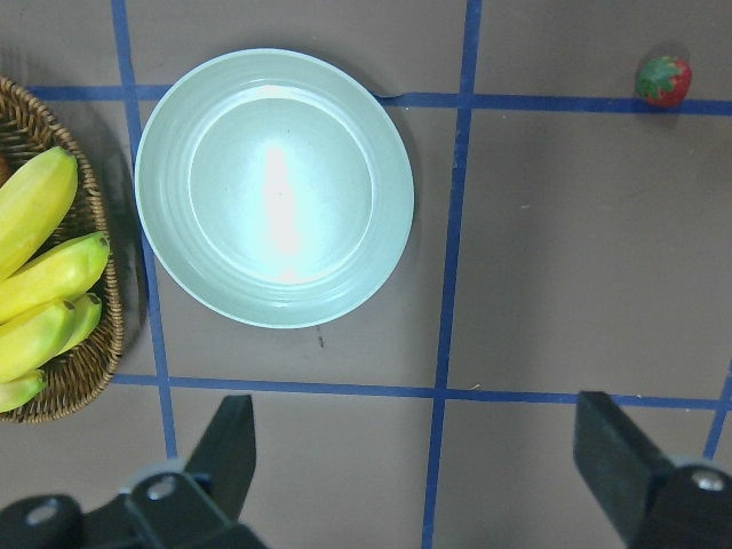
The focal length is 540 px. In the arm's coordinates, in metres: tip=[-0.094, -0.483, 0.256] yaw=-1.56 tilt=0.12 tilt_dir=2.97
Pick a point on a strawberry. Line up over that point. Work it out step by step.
Strawberry: pixel (665, 79)
Where the gripper would land: (405, 221)
Error right in the image ≈ 0.162 m
Error up in the image ≈ 0.092 m
Image right, in the arm's axes = (cos(yaw), sin(yaw)) = (cos(-1.56), sin(-1.56)) = (0.011, -1.000)
Image up, in the arm's axes = (-sin(yaw), cos(yaw)) = (1.000, 0.011)
Move = error right × image right + error up × image up = 0.162 × (0.011, -1.000) + 0.092 × (1.000, 0.011) = (0.094, -0.161) m
Target = tip + move = (-0.094, -0.483) + (0.094, -0.161) = (0.000, -0.644) m
Length of the move = √(0.094² + (-0.161)²) = 0.186 m
Lined up before the move (within 0.02 m)? 0.186 ≥ 0.02, so no
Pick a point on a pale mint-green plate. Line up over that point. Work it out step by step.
Pale mint-green plate: pixel (276, 189)
Where the gripper would land: (405, 221)
Error right in the image ≈ -0.095 m
Error up in the image ≈ 0.021 m
Image right, in the arm's axes = (cos(yaw), sin(yaw)) = (cos(-1.56), sin(-1.56)) = (0.011, -1.000)
Image up, in the arm's axes = (-sin(yaw), cos(yaw)) = (1.000, 0.011)
Move = error right × image right + error up × image up = -0.095 × (0.011, -1.000) + 0.021 × (1.000, 0.011) = (0.020, 0.095) m
Target = tip + move = (-0.094, -0.483) + (0.020, 0.095) = (-0.074, -0.388) m
Length of the move = √(0.020² + 0.095²) = 0.097 m
Lined up before the move (within 0.02 m)? 0.097 ≥ 0.02, so no
